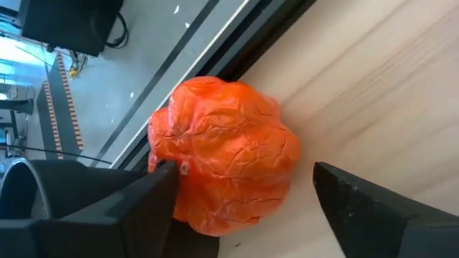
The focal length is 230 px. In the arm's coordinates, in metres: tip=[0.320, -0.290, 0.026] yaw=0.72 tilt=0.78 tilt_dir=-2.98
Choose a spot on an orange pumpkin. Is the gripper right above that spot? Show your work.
Orange pumpkin: at (219, 131)
Going straight down, the gripper lands at: (249, 169)
Offset right in the image ≈ -0.002 m
Offset up in the image ≈ 0.018 m
Image right, in the arm's axes = (cos(yaw), sin(yaw)) = (cos(0.72), sin(0.72)) = (0.752, 0.659)
Image up, in the arm's axes = (-sin(yaw), cos(yaw)) = (-0.659, 0.752)
Move = offset right * image right + offset up * image up = -0.002 * (0.752, 0.659) + 0.018 * (-0.659, 0.752) = (-0.013, 0.012) m
Goal = tip + move = (0.320, -0.290) + (-0.013, 0.012) = (0.307, -0.278) m
Length of the move = sqrt((-0.013)^2 + 0.012^2) = 0.018 m
Lined up (within 0.02 m)? 0.018 < 0.02, so yes
